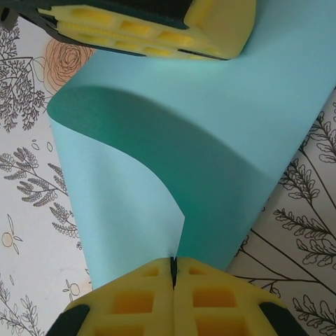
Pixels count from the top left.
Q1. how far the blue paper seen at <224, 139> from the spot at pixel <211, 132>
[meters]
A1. Estimated: 0.006 m.

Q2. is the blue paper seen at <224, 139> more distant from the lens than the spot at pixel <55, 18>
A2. yes

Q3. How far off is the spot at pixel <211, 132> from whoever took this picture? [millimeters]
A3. 101 mm from the camera.

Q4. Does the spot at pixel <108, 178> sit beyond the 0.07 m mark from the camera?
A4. yes

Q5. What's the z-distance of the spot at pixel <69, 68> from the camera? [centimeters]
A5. I'd say 13.8 cm.

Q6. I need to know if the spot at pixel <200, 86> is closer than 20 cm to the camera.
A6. yes

